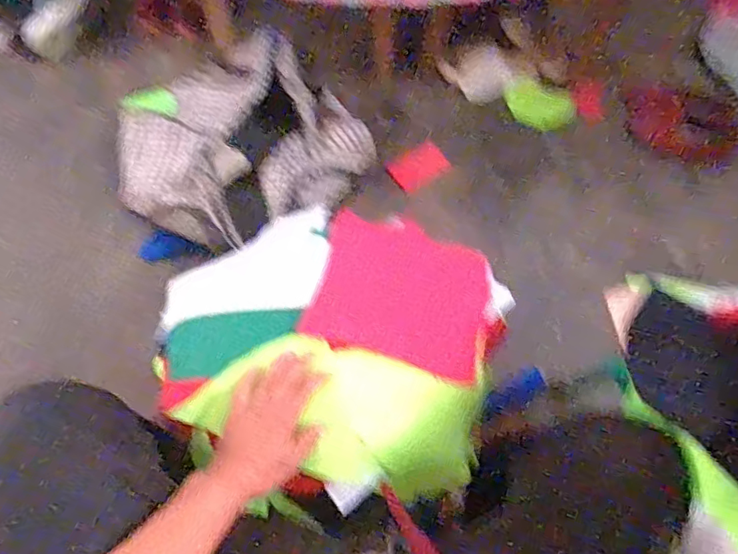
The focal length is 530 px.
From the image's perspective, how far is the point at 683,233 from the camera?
1.117 metres

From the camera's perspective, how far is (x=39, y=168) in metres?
1.202

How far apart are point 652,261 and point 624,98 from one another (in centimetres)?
43.5

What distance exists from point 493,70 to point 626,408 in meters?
0.968

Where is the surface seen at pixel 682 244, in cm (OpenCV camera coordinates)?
(63.0, -6.5, 107.4)

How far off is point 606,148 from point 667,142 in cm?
12.4

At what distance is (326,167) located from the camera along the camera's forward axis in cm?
107.5

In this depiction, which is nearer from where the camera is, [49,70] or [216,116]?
[216,116]

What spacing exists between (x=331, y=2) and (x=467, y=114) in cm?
43.1

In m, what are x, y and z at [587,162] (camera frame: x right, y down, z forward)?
(0.512, -0.270, 1.253)

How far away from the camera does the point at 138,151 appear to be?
3.512ft

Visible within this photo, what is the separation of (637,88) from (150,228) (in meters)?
1.093

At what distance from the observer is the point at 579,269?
3.535 feet

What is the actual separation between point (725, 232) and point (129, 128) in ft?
4.071

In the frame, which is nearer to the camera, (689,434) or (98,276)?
(689,434)

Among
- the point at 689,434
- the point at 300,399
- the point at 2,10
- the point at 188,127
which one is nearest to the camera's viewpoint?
the point at 689,434

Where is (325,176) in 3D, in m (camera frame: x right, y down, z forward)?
(-0.087, -0.202, 1.069)

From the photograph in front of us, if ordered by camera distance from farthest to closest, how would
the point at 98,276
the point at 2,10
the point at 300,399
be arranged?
the point at 2,10, the point at 98,276, the point at 300,399

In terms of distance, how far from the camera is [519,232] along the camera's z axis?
1144 mm

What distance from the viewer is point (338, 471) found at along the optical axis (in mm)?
564

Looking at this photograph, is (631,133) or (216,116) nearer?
(216,116)

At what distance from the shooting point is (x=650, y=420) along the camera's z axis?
1.707 feet

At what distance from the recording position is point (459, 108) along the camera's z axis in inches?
51.08
